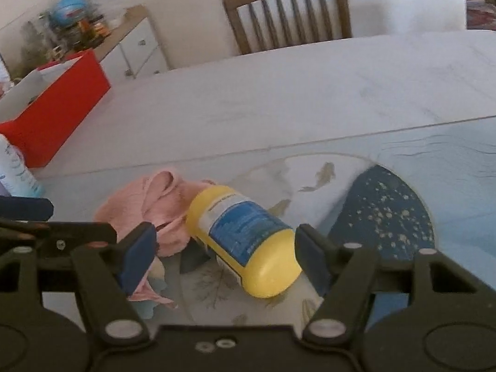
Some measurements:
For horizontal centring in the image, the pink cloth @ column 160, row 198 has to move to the right.
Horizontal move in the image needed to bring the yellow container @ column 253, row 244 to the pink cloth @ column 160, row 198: left.
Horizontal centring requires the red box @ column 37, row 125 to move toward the right.
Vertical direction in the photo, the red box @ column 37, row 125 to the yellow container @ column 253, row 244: down.
